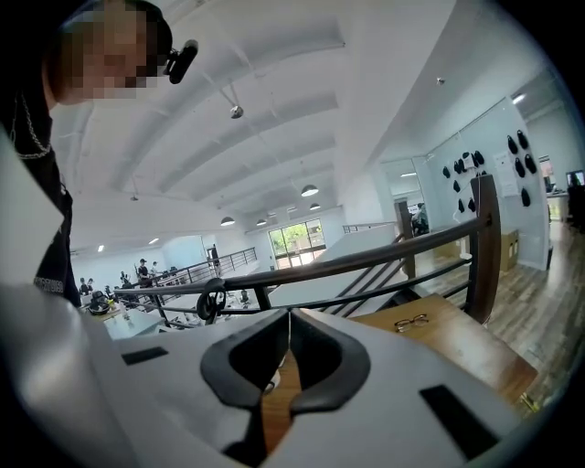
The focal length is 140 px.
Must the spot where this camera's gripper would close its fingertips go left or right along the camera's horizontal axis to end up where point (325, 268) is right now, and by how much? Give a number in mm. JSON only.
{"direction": "right", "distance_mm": 170}

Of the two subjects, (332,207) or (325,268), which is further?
(332,207)

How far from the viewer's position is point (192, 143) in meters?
2.314

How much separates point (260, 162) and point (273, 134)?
106.9cm

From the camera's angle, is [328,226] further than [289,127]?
Yes

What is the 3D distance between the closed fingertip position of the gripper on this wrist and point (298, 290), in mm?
2175

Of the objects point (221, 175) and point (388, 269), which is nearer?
point (388, 269)

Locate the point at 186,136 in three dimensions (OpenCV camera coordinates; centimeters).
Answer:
(-219.4, -212.7, 204.6)

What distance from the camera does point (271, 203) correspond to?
19.462ft

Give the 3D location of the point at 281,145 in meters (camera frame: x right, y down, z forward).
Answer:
(-0.275, -2.512, 3.293)

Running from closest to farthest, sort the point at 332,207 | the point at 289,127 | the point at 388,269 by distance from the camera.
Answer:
the point at 388,269, the point at 289,127, the point at 332,207

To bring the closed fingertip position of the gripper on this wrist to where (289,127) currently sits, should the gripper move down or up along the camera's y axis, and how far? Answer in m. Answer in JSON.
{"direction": "up", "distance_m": 2.666}

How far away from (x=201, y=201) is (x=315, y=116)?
4.920 metres

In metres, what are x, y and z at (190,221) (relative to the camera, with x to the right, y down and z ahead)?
(-3.851, -0.676, 4.545)

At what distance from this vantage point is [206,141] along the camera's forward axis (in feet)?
8.013

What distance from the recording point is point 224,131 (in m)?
2.362

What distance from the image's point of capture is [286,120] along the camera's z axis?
2.445 m

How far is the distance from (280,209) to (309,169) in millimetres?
2128

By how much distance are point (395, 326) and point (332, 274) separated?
0.363m

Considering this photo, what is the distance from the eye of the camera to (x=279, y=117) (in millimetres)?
2368

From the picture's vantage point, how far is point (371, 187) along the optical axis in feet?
9.354

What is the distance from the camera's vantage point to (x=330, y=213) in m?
5.826

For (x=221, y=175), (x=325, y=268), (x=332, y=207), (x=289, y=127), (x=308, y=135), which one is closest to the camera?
(x=325, y=268)

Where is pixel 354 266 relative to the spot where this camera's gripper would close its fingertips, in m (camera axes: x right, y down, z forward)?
(0.305, 0.077, 0.522)

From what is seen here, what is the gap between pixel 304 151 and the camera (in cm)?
367.5

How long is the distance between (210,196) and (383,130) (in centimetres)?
553.4

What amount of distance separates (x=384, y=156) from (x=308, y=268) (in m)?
3.486
